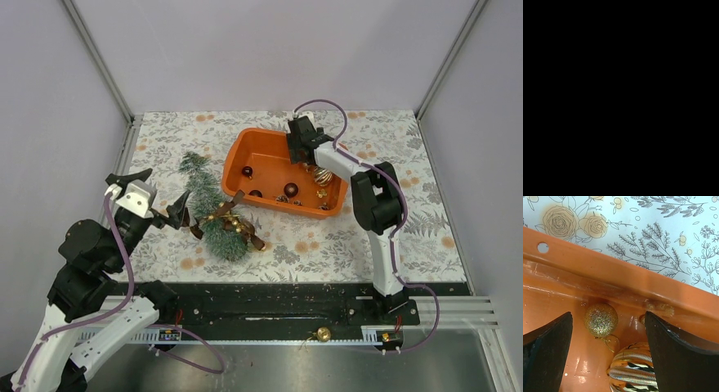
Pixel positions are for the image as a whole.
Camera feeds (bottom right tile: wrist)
Q: With respect to the TCP, which is closer, the gold glitter bauble at (600, 320) or the gold striped bauble at (634, 368)?
A: gold glitter bauble
